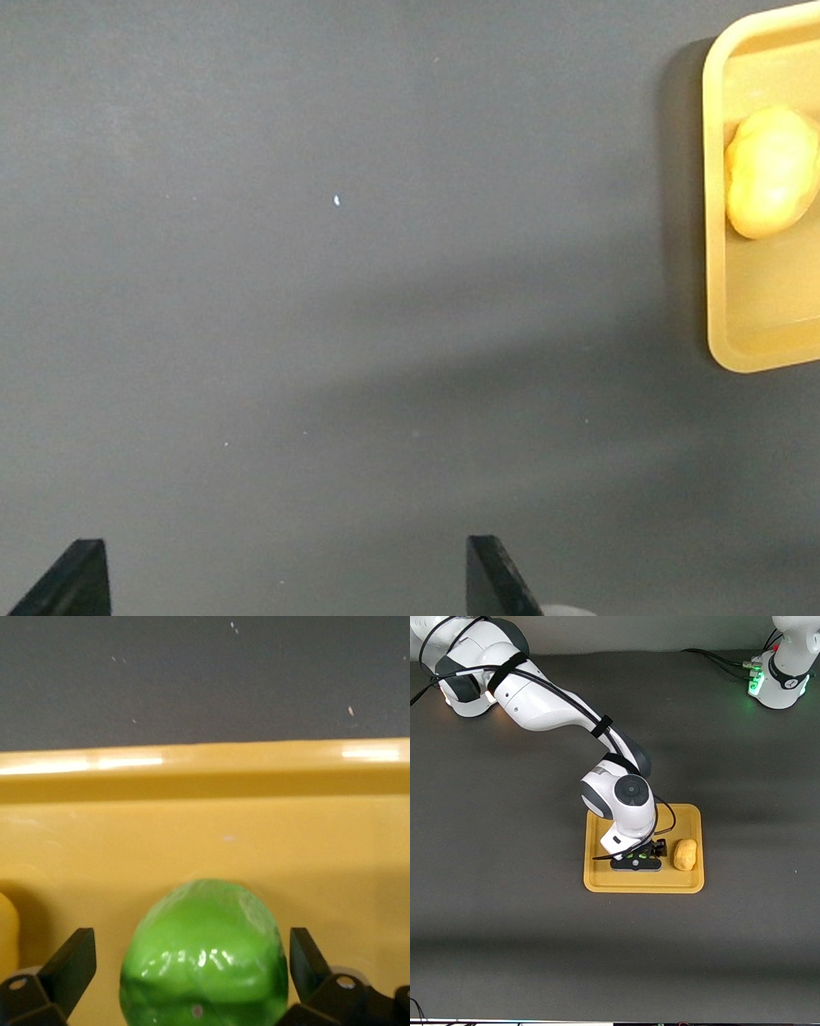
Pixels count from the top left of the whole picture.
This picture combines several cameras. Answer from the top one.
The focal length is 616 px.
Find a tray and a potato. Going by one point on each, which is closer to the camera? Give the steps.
Tray: pixel (750, 323), depth: about 50.3 cm
Potato: pixel (775, 170), depth: about 42.6 cm
Compare the depths: 42.6 < 50.3
Closer to the camera: potato
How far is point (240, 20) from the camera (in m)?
0.43
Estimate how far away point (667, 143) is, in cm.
46.6
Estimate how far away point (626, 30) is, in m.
0.44
